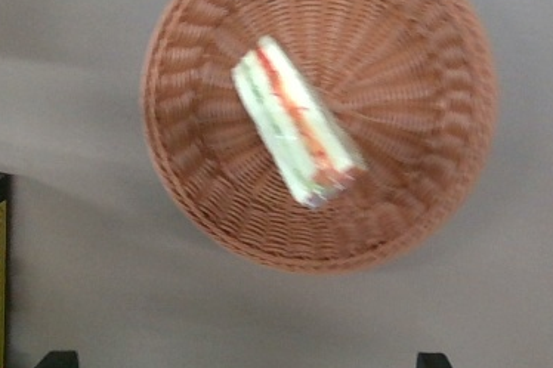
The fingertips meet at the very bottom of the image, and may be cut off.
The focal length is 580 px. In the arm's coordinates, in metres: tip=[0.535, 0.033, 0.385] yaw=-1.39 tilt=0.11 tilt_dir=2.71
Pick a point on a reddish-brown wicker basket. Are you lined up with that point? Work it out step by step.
Reddish-brown wicker basket: pixel (410, 9)
Where the gripper would land: (299, 154)
Offset right in the image: about 0.090 m
Offset up in the image: about 0.105 m
Image right, in the arm's axes = (cos(yaw), sin(yaw)) = (cos(-1.39), sin(-1.39)) = (0.180, -0.984)
Image up, in the arm's axes = (-sin(yaw), cos(yaw)) = (0.984, 0.180)
Move = offset right * image right + offset up * image up = 0.090 * (0.180, -0.984) + 0.105 * (0.984, 0.180) = (0.120, -0.070) m
Target = tip + move = (0.535, 0.033) + (0.120, -0.070) = (0.655, -0.037) m
Distance to move = sqrt(0.120^2 + (-0.070)^2) = 0.139 m
Lined up (within 0.02 m)? 0.139 >= 0.02, so no
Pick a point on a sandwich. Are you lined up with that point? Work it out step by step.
Sandwich: pixel (294, 121)
Where the gripper would land: (299, 154)
Offset right in the image: about -0.004 m
Offset up in the image: about 0.022 m
Image right, in the arm's axes = (cos(yaw), sin(yaw)) = (cos(-1.39), sin(-1.39)) = (0.180, -0.984)
Image up, in the arm's axes = (-sin(yaw), cos(yaw)) = (0.984, 0.180)
Move = offset right * image right + offset up * image up = -0.004 * (0.180, -0.984) + 0.022 * (0.984, 0.180) = (0.021, 0.008) m
Target = tip + move = (0.535, 0.033) + (0.021, 0.008) = (0.556, 0.041) m
Distance to move = sqrt(0.021^2 + 0.008^2) = 0.022 m
Lined up (within 0.02 m)? 0.022 >= 0.02, so no
